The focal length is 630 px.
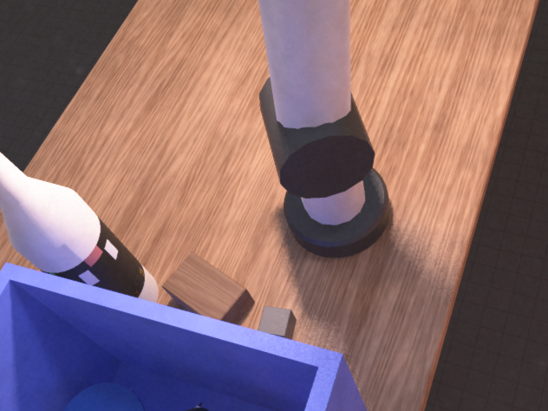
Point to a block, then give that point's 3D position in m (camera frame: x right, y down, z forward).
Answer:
[208, 290], at (-0.071, 0.093, 0.683)

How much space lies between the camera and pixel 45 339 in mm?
579

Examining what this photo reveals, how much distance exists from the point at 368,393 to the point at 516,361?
98.3 centimetres

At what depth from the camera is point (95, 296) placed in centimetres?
49.6

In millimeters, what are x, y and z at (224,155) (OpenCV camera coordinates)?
(-66, -66, 829)

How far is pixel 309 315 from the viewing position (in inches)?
26.89

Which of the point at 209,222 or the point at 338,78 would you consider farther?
the point at 209,222

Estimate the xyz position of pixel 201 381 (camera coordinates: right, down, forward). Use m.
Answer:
(-0.073, 0.178, 0.636)

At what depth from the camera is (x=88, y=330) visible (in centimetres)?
60.5

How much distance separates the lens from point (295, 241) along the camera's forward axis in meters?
0.736

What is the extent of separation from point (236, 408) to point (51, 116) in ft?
6.212

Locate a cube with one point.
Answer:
(277, 322)

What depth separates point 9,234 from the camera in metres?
0.574

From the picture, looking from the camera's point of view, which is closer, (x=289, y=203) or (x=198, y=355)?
(x=198, y=355)

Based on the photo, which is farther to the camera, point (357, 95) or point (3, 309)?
point (357, 95)

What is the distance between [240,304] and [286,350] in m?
0.250

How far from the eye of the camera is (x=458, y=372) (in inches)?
58.49

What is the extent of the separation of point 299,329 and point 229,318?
0.076 metres

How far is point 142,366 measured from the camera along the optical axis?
2.229 feet
